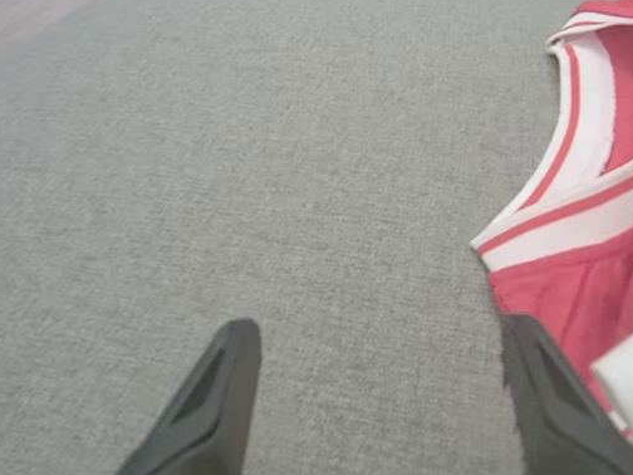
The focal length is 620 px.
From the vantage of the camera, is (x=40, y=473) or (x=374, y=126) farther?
(x=374, y=126)

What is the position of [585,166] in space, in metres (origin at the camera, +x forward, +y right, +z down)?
(0.209, 0.094, -0.025)

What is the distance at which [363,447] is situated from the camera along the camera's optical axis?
15.0 cm

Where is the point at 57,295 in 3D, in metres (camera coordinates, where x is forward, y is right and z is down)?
(0.191, -0.077, 0.018)

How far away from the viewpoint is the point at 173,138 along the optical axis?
246mm

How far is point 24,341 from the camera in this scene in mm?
180

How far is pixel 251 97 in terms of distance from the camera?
10.50 inches

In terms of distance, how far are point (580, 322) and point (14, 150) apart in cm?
21.6

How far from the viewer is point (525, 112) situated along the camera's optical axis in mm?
250

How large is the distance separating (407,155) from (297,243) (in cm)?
6.0

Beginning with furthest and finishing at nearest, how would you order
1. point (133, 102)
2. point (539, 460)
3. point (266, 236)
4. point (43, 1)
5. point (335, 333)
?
point (43, 1) → point (133, 102) → point (266, 236) → point (335, 333) → point (539, 460)

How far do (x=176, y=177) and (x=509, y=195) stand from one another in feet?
0.388

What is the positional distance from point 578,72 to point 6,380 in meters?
0.235

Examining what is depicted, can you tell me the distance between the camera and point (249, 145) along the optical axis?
239 millimetres

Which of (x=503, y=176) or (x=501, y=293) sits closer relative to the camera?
(x=501, y=293)

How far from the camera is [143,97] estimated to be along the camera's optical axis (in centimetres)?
27.2

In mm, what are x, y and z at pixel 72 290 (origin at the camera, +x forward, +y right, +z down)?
(192, -73, 16)

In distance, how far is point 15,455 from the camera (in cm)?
15.6

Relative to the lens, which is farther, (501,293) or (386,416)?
(501,293)

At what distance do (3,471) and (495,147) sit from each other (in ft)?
0.618

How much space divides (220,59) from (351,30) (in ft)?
0.222

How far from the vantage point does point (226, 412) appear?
0.276 ft

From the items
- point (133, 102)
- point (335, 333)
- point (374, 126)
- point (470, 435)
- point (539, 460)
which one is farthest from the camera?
point (133, 102)
